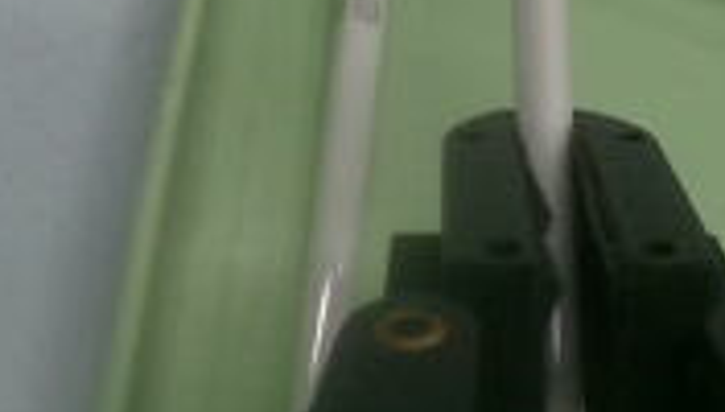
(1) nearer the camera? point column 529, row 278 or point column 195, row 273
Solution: Point column 529, row 278
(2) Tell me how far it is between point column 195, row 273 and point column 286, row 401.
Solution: 2.1 centimeters
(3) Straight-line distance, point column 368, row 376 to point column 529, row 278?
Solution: 1.7 centimeters
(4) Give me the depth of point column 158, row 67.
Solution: 13.6 centimeters
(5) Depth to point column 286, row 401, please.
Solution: 12.7 centimeters
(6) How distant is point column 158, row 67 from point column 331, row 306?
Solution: 4.4 centimeters
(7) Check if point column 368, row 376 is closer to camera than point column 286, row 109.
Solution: Yes
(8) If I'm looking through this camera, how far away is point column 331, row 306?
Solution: 13.2 centimeters
